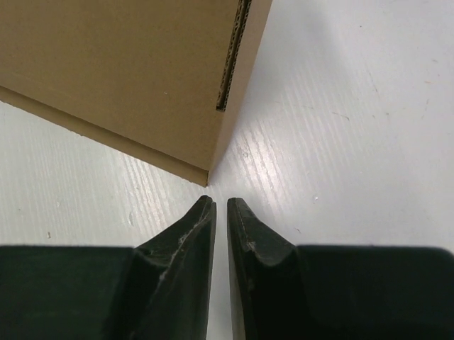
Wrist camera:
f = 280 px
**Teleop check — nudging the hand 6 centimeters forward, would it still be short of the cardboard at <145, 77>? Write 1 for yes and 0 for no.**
0

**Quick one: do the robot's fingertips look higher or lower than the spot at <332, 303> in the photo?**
higher

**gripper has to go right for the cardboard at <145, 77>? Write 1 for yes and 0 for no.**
0

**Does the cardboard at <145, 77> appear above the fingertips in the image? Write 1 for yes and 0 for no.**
1

